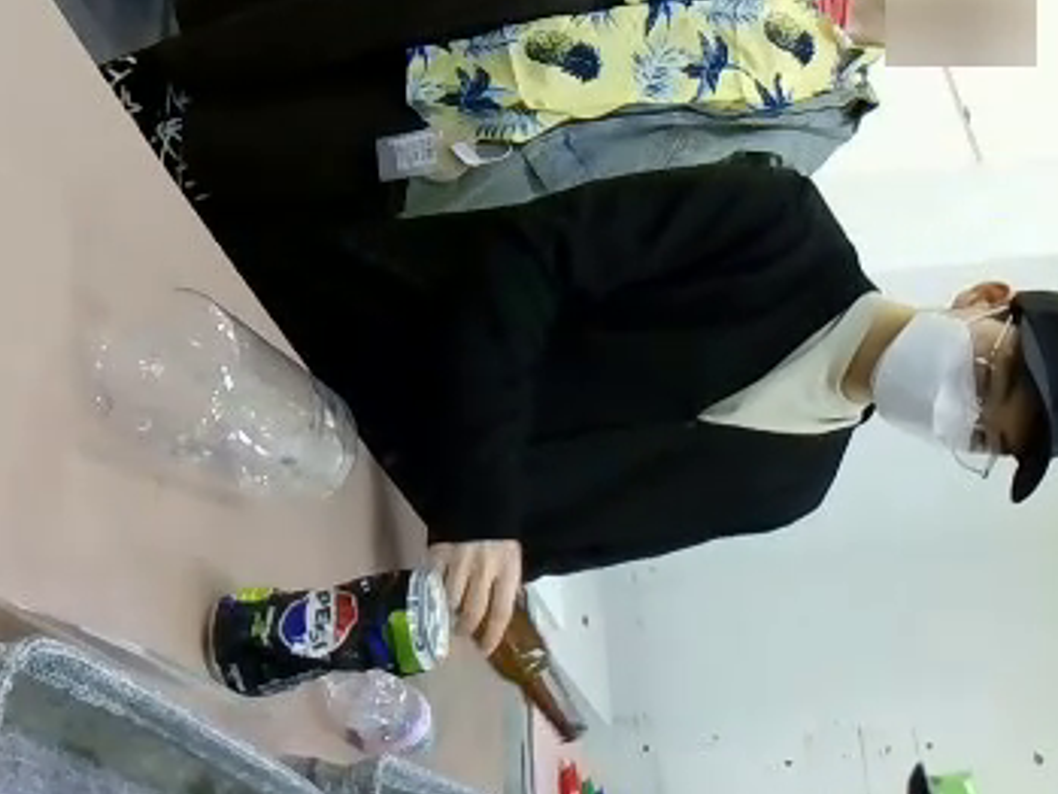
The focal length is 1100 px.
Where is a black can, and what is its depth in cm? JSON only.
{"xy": [331, 628], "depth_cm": 58.7}
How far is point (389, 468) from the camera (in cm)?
99.9
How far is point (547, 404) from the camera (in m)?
1.022
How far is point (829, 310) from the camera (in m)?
1.007
